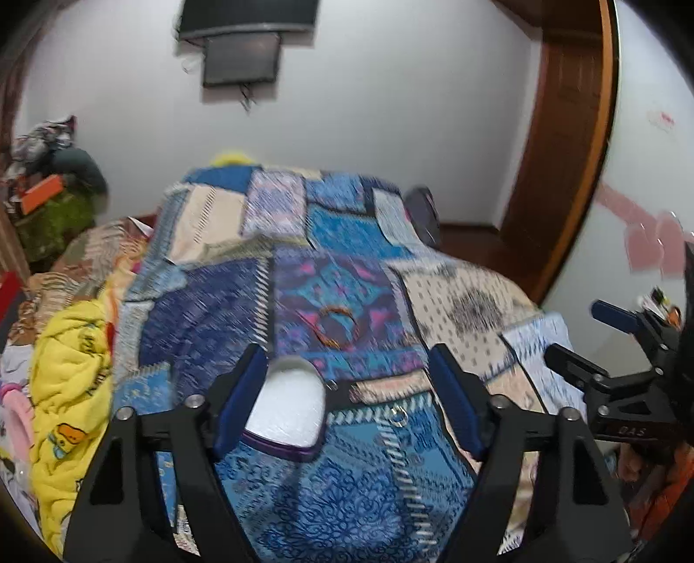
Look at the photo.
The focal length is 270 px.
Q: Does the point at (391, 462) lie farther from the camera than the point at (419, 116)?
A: nope
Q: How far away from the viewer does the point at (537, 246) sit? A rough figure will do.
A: About 1.63 m.
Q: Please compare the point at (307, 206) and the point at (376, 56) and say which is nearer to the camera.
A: The point at (307, 206), I think.
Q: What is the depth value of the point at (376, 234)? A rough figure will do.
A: It's roughly 0.76 m from the lens.
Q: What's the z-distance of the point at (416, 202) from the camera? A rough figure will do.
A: Roughly 1.62 m.
